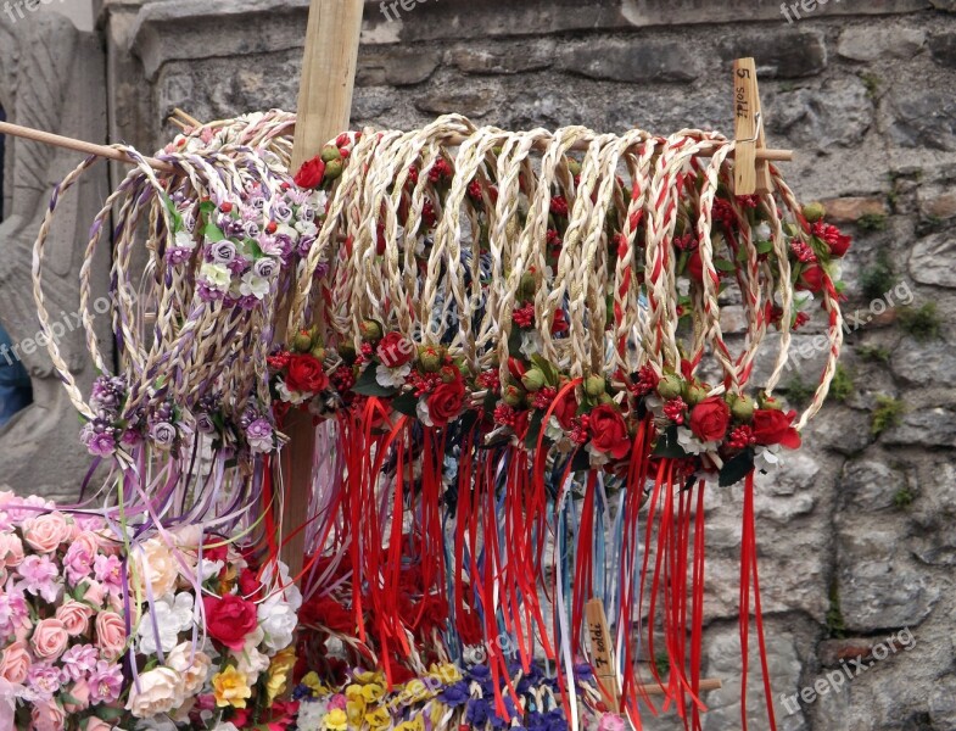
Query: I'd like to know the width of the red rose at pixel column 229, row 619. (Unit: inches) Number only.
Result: 1.2
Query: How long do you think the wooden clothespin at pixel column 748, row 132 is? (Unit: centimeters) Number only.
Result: 6.9
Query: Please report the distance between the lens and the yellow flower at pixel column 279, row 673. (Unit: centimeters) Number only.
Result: 97.0
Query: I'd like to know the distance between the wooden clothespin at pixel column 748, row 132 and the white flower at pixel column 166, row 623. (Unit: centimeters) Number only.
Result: 39.5
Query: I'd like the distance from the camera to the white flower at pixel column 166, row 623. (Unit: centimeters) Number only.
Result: 93.4
